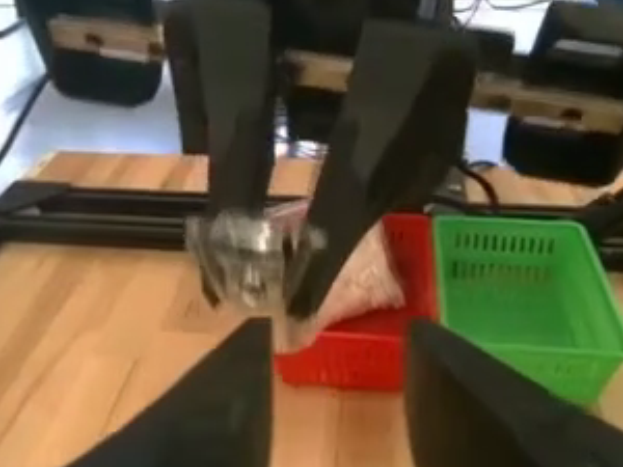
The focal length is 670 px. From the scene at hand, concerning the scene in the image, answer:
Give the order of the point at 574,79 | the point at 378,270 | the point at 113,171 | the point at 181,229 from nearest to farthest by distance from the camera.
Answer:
the point at 574,79 → the point at 378,270 → the point at 181,229 → the point at 113,171

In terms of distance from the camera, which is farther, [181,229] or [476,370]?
[181,229]

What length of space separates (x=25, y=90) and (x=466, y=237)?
3.468 meters

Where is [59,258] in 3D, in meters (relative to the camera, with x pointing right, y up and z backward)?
(-0.225, -0.022, -0.591)

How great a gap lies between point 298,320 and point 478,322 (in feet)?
1.271

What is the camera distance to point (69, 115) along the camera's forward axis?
313.6 centimetres

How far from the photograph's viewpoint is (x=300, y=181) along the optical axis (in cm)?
68.9

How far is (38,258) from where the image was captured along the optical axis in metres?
0.591

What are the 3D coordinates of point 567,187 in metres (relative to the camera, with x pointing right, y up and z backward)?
(0.255, 0.046, -0.679)

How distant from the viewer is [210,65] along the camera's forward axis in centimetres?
17.1

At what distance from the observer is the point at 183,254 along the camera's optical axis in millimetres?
595

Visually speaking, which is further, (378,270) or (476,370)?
(378,270)

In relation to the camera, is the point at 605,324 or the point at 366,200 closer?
the point at 366,200

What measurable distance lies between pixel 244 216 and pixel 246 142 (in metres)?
0.024

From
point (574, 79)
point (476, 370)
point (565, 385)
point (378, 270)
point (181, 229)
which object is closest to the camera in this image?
point (476, 370)

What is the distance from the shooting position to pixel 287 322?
0.495ft

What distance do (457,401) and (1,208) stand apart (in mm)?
632

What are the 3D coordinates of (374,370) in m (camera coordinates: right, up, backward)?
(0.041, -0.089, -0.438)

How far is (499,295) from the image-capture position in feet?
1.766

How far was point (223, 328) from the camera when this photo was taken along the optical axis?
509 millimetres

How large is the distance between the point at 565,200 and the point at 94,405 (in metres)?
0.468

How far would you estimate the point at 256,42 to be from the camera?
172 mm

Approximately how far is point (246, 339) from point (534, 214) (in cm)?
55.8
